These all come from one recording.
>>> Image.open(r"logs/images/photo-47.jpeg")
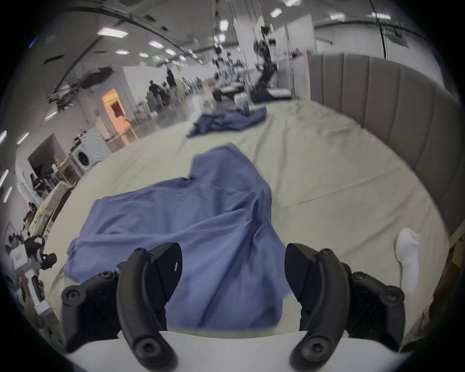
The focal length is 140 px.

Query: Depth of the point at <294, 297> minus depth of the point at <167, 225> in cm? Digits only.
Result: -13
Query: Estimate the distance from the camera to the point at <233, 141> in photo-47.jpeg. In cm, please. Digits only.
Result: 45
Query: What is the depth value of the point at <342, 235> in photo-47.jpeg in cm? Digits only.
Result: 17
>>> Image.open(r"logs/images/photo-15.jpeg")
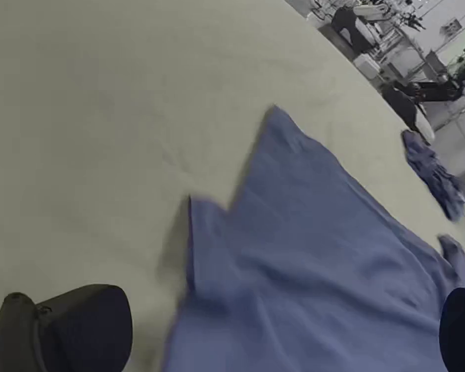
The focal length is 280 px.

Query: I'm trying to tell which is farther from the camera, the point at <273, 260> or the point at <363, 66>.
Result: point at <363, 66>
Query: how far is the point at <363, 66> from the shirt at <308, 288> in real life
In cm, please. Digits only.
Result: 341
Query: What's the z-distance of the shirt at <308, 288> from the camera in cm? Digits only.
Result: 24
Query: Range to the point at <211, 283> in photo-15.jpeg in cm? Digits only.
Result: 19
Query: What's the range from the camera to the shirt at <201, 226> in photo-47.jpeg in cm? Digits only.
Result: 24
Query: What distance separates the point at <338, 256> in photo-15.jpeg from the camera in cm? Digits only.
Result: 29
